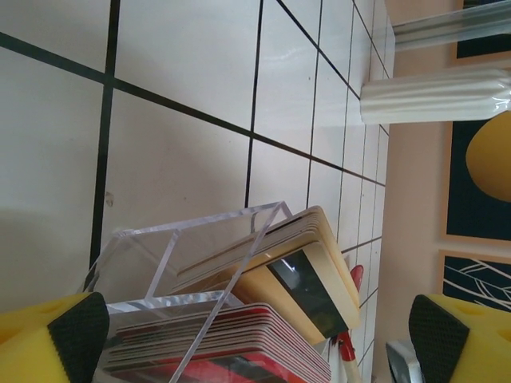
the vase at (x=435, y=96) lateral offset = 21.3cm to the right
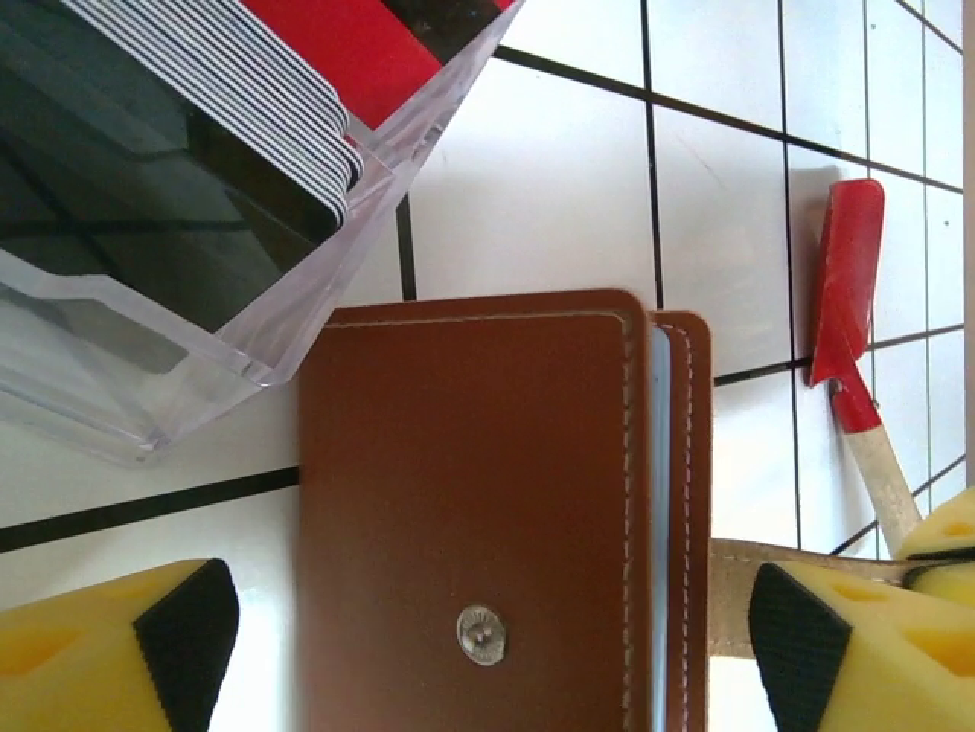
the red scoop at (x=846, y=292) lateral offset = 16.5cm to the right
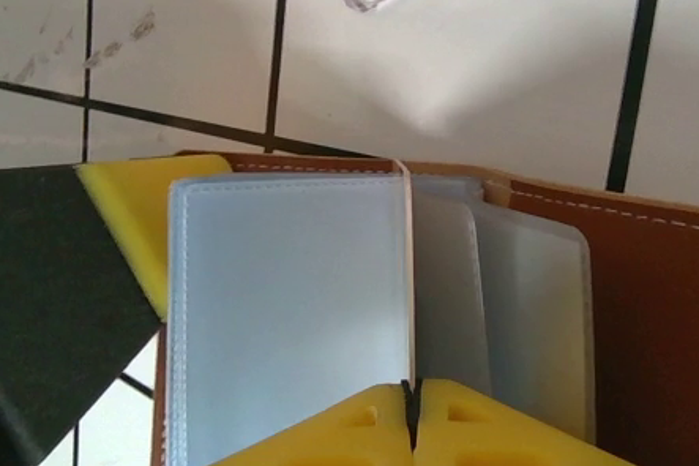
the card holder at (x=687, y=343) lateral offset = 4.9cm to the right
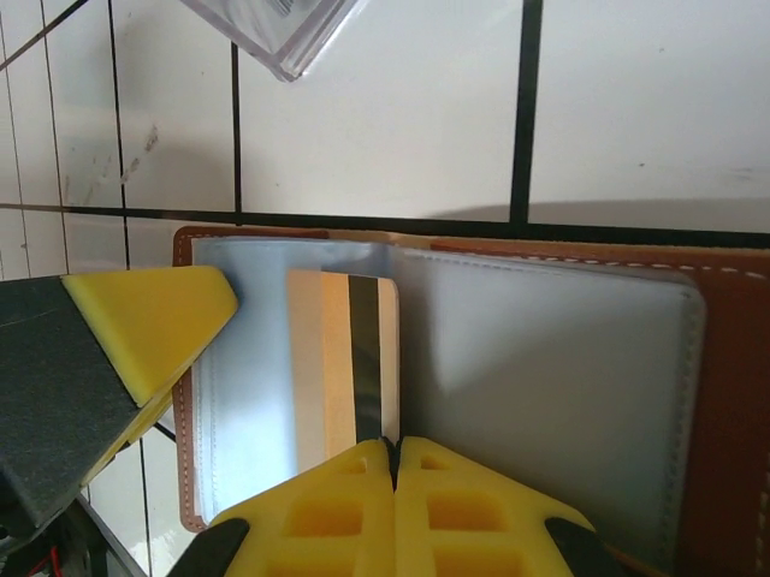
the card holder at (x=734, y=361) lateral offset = 4.6cm to the right
